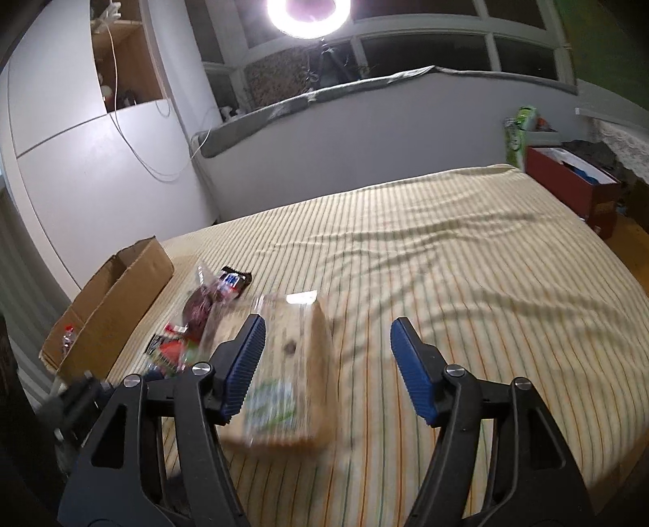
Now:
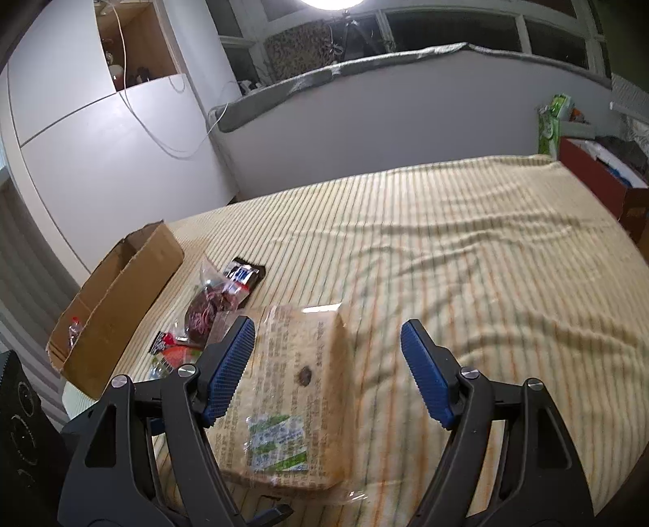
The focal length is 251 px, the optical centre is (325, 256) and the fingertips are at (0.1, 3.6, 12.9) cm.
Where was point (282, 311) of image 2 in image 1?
[269, 297]
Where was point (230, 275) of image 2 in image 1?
[221, 280]
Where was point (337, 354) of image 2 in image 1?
[317, 330]
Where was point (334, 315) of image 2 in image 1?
[312, 301]
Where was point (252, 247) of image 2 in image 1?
[238, 259]
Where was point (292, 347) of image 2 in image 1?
[279, 325]
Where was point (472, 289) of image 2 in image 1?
[432, 277]
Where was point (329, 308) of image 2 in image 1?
[308, 294]
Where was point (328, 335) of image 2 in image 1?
[308, 316]
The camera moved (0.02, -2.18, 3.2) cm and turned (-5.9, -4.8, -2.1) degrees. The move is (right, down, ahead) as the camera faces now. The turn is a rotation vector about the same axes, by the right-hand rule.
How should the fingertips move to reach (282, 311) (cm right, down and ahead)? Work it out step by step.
Same point in image 1: (269, 297)
Lens distortion: small
Corrected for the turn = (269, 297) rotated by (5.9, 4.8, 2.1) degrees = (290, 269)
Disparity in y = 269 - 311 = -42 px
Pixels from centre = 269 - 256 = 13 px
Depth = (focal length · move down - pixels from centre · move ahead) / disparity = (251 · (-2.18) - 13 · 3.2) / (-42) = (-547.18 - 41.6) / (-42) = -588.78 / (-42) = 14.0 cm
Right of the camera ≈ -2.5 cm
Down from the camera ≈ 3.2 cm
Offset = (right, down, depth) - fingertips = (-2.5, 3.2, 14.0) - (0.1, 3.6, 12.9) = (-2.6, -0.4, 1.1) cm
If I closed now, would that point be between the fingertips? maybe
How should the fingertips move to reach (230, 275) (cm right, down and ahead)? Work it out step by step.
Same point in image 1: (221, 280)
Lens distortion: small
Corrected for the turn = (221, 280) rotated by (5.9, 4.8, 2.1) degrees = (245, 250)
Disparity in y = 250 - 275 = -25 px
Pixels from centre = 250 - 256 = -6 px
Depth = (focal length · move down - pixels from centre · move ahead) / disparity = (251 · (-2.18) - (-6) · 3.2) / (-25) = (-547.18 - (-19.2)) / (-25) = -527.98 / (-25) = 21.1 cm
Right of the camera ≈ -8.4 cm
Down from the camera ≈ 1.7 cm
Offset = (right, down, depth) - fingertips = (-8.4, 1.7, 21.1) - (0.1, 3.6, 12.9) = (-8.5, -1.9, 8.2) cm
If I closed now, would that point be between the fingertips? no
